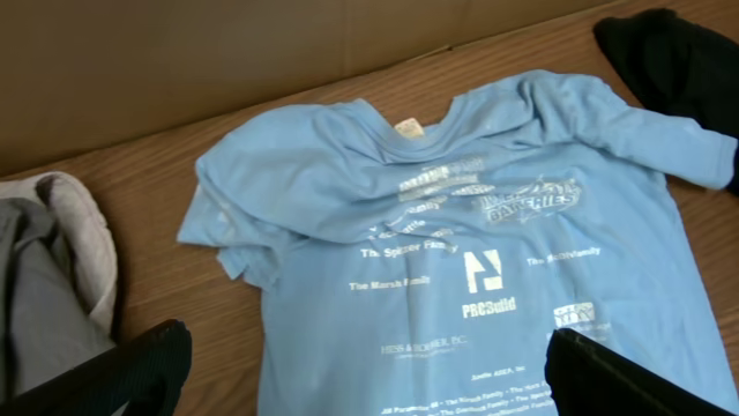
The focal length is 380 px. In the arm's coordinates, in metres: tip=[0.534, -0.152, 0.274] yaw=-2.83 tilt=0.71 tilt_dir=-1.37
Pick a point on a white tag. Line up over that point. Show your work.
White tag: pixel (409, 127)
Where the gripper would land: (342, 315)
Gap right in the image: about 0.065 m
Gap up in the image: about 0.192 m
Image right, in the arm's axes = (cos(yaw), sin(yaw)) = (cos(-2.83), sin(-2.83)) = (-0.952, -0.307)
Image up, in the arm's axes = (-sin(yaw), cos(yaw)) = (0.307, -0.952)
Move = gap right * image right + gap up * image up = 0.065 * (-0.952, -0.307) + 0.192 * (0.307, -0.952) = (-0.003, -0.203) m
Target = tip + move = (0.534, -0.152) + (-0.003, -0.203) = (0.531, -0.355) m
Distance to move = sqrt((-0.003)^2 + (-0.203)^2) = 0.203 m
Lined up before moving (within 0.02 m)? 0.203 >= 0.02, so no
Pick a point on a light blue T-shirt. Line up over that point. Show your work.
Light blue T-shirt: pixel (476, 235)
Where the gripper would land: (342, 315)
Gap right in the image: about 0.138 m
Gap up in the image: about 0.082 m
Image right, in the arm's axes = (cos(yaw), sin(yaw)) = (cos(-2.83), sin(-2.83)) = (-0.952, -0.307)
Image up, in the arm's axes = (-sin(yaw), cos(yaw)) = (0.307, -0.952)
Move = gap right * image right + gap up * image up = 0.138 * (-0.952, -0.307) + 0.082 * (0.307, -0.952) = (-0.106, -0.120) m
Target = tip + move = (0.534, -0.152) + (-0.106, -0.120) = (0.428, -0.272) m
Distance to move = sqrt((-0.106)^2 + (-0.120)^2) = 0.160 m
Lined up before moving (within 0.02 m)? 0.160 >= 0.02, so no
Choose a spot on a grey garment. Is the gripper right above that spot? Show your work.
Grey garment: pixel (52, 336)
Where the gripper would land: (342, 315)
Gap right in the image: about -0.206 m
Gap up in the image: about -0.014 m
Image right, in the arm's axes = (cos(yaw), sin(yaw)) = (cos(-2.83), sin(-2.83)) = (-0.952, -0.307)
Image up, in the arm's axes = (-sin(yaw), cos(yaw)) = (0.307, -0.952)
Move = gap right * image right + gap up * image up = -0.206 * (-0.952, -0.307) + (-0.014) * (0.307, -0.952) = (0.192, 0.077) m
Target = tip + move = (0.534, -0.152) + (0.192, 0.077) = (0.726, -0.075) m
Distance to move = sqrt(0.192^2 + 0.077^2) = 0.207 m
Lined up (within 0.02 m)? 0.207 >= 0.02, so no
